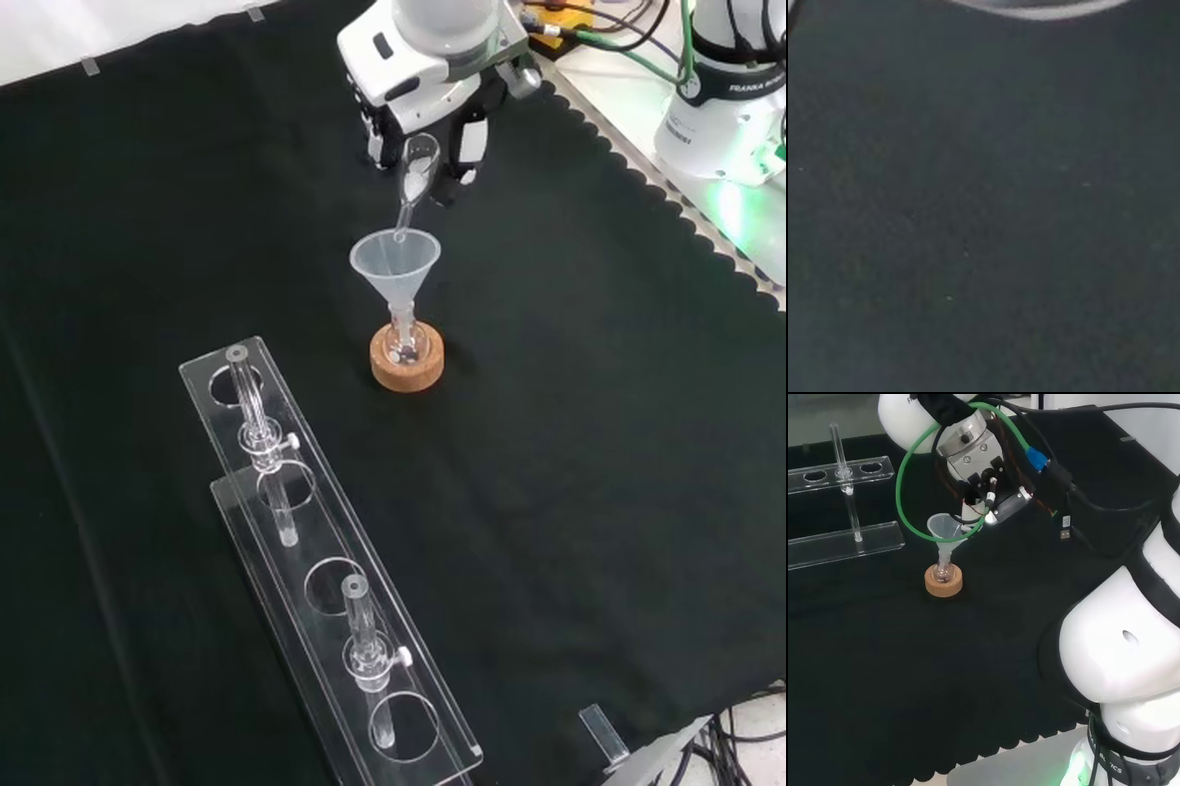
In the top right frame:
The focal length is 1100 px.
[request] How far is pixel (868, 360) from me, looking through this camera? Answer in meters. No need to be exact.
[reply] I'd estimate 0.32 meters.
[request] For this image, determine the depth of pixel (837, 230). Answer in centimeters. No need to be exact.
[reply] The depth is 34 centimeters.
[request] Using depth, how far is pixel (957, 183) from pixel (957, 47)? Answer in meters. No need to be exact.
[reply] Somewhere around 0.06 meters.
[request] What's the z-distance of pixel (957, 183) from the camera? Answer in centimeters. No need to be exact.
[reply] Looks like 37 centimeters.
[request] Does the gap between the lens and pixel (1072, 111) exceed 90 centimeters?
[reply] No.
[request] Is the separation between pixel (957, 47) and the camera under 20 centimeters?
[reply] No.
